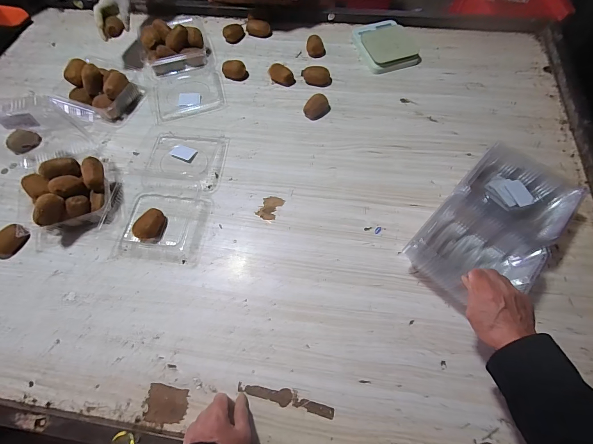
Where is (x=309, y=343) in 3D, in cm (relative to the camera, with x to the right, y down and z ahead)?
(2.5, 23.3, 55.5)

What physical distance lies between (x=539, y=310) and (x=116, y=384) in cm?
81.2

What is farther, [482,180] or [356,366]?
[482,180]

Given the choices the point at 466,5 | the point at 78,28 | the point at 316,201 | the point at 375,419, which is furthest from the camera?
the point at 466,5

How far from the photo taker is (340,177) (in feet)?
2.283

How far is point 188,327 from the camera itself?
0.572m

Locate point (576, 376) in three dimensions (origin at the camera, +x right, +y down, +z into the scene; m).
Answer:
(0.352, 0.194, 0.364)

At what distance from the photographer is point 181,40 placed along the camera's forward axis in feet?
2.768

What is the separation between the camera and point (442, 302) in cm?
57.1

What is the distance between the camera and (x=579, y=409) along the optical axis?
0.334 m

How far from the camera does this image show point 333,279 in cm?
59.8

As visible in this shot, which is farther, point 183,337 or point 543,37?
point 543,37

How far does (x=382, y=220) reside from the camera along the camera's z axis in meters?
0.645

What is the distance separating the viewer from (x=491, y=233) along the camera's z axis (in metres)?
0.562

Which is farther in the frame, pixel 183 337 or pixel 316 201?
pixel 316 201

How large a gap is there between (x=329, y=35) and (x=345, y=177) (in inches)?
20.67

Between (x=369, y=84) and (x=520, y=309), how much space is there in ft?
2.158

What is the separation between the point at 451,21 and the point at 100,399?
128.1 centimetres

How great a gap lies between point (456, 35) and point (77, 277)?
119.0 centimetres

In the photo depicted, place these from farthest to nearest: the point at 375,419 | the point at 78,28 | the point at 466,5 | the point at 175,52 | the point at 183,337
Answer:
the point at 466,5 > the point at 78,28 > the point at 175,52 > the point at 183,337 > the point at 375,419

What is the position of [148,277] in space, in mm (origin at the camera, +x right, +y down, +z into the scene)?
(-316, 118, 620)

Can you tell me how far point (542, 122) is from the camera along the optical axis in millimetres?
710

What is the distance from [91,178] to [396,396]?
74.7 cm
